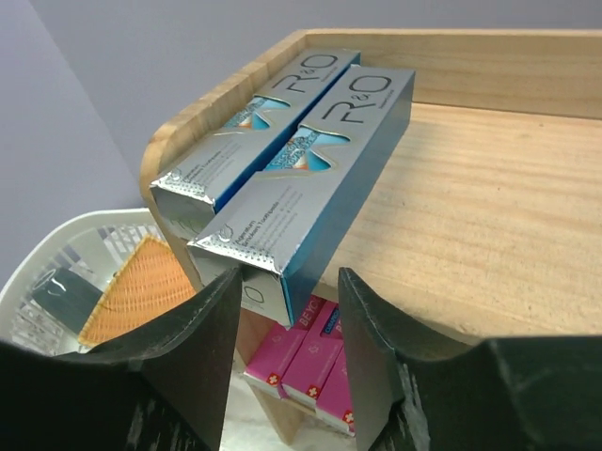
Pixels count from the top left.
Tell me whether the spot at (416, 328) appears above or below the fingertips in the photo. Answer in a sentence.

In the photo, the spot at (416, 328) is below the fingertips.

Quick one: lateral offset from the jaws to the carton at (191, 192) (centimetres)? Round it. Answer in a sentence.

Lining my fingers up with the carton at (191, 192) takes a sideways move of 5 cm left.

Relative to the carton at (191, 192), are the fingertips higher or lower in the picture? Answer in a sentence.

The fingertips are lower in the picture.

